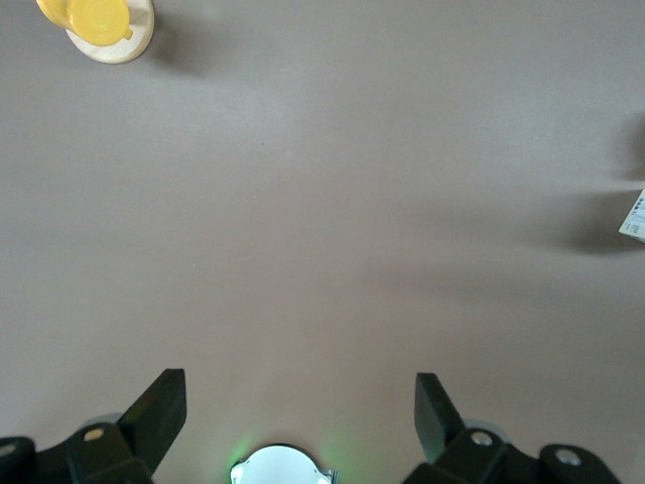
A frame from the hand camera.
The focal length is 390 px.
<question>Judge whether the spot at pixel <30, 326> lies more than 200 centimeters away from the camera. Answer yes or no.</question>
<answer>no</answer>
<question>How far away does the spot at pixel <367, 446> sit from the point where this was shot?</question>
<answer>about 70.5 centimeters</answer>
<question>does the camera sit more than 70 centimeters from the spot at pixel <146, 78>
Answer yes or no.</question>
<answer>no</answer>
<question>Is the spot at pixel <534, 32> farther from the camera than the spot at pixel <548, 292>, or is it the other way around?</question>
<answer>the spot at pixel <548, 292></answer>
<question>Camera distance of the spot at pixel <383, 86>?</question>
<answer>about 56.1 centimeters</answer>
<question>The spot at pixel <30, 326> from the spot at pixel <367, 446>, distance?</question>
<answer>about 63.9 centimeters</answer>
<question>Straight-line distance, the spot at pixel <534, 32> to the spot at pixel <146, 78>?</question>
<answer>about 55.8 centimeters</answer>
